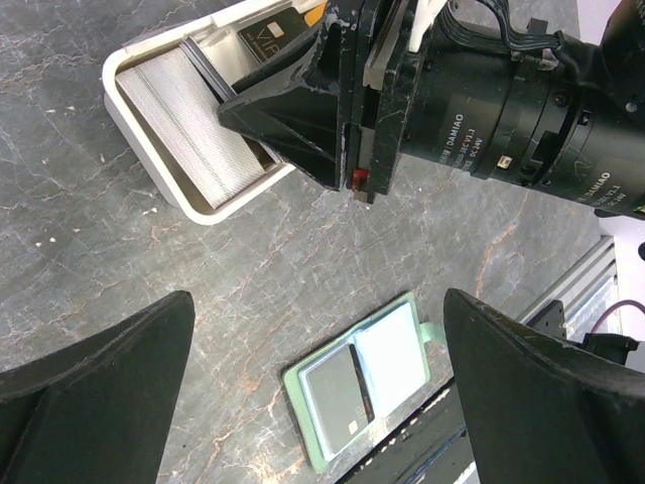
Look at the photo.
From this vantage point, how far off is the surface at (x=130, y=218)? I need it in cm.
27.6 centimetres
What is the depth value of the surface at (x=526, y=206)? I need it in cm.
55.9 centimetres
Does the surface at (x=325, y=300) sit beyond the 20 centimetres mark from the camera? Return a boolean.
true
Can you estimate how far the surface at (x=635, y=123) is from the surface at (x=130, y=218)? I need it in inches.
10.4 inches
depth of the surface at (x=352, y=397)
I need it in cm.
38.8 centimetres
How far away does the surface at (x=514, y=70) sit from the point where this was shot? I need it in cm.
16.2 centimetres
